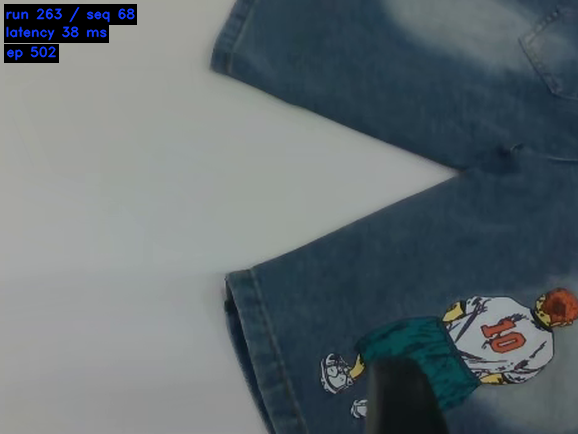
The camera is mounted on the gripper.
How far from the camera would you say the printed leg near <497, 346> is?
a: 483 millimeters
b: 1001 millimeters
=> a: 483 millimeters
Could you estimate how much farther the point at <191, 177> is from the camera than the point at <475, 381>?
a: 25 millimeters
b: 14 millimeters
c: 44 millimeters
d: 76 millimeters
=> d: 76 millimeters
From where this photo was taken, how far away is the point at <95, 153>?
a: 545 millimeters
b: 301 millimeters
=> a: 545 millimeters
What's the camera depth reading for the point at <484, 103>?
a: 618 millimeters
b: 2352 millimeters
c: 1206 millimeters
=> a: 618 millimeters
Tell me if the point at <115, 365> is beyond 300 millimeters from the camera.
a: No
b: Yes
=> b: Yes
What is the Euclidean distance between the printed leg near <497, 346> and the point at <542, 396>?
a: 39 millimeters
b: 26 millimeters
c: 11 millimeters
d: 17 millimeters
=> a: 39 millimeters
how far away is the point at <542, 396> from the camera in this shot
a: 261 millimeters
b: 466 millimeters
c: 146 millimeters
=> b: 466 millimeters
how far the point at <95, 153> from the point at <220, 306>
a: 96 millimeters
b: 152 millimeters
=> b: 152 millimeters
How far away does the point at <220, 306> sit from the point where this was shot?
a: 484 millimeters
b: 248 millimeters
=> a: 484 millimeters
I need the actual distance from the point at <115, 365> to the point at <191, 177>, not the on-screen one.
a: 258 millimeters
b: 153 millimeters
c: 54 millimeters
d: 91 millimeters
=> b: 153 millimeters
